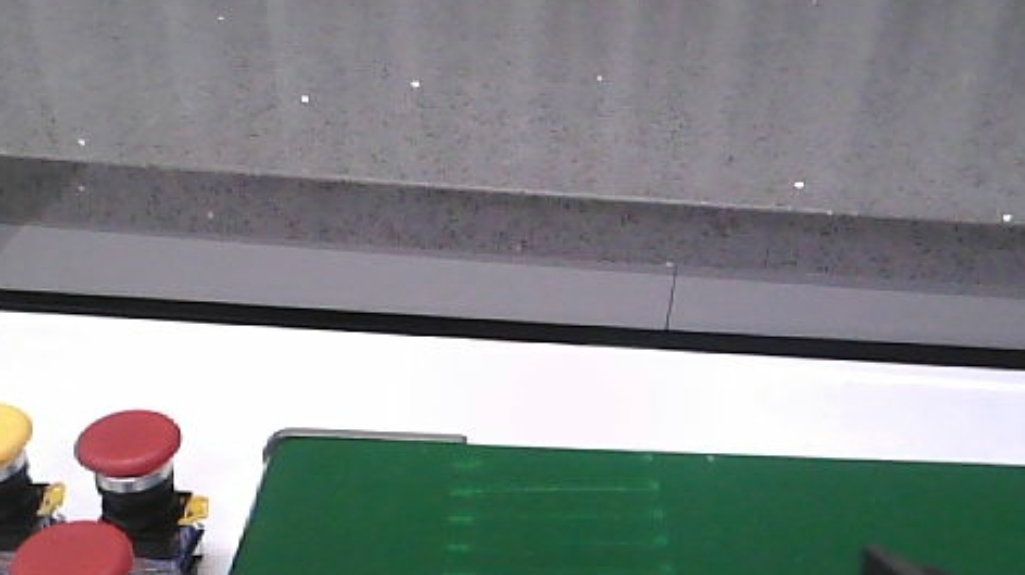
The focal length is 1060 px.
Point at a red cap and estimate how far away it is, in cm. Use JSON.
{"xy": [127, 441], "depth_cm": 41.4}
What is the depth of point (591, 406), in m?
0.58
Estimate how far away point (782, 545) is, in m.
0.40
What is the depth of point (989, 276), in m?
0.59
